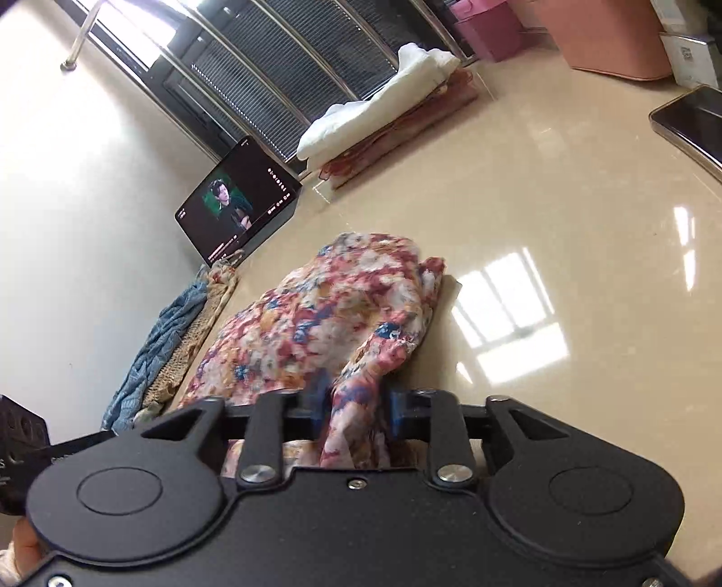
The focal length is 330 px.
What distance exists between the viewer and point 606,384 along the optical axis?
0.299ft

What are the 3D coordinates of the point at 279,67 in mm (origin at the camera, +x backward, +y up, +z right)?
(-642, 528, -178)

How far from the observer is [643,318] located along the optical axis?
0.093 m

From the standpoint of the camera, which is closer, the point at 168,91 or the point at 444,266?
the point at 444,266

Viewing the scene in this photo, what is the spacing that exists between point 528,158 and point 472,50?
55.4 cm

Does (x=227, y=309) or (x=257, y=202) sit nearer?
(x=227, y=309)

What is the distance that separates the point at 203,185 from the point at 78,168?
1.137ft

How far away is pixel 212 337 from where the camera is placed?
0.439 metres

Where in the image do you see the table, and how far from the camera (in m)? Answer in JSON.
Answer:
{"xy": [563, 216], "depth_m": 0.155}

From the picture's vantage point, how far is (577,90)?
8.79 inches

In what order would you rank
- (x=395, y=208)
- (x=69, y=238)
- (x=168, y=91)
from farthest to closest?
(x=168, y=91) → (x=69, y=238) → (x=395, y=208)

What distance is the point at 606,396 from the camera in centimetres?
8.9

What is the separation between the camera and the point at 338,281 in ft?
0.555

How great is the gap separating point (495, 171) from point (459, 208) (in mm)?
46

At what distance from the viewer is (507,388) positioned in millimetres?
121

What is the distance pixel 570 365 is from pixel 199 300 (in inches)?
21.26

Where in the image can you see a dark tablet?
(695, 126)

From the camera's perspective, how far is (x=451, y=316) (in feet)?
0.558

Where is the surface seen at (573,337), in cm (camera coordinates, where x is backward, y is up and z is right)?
(-11.3, -1.7, 8.7)
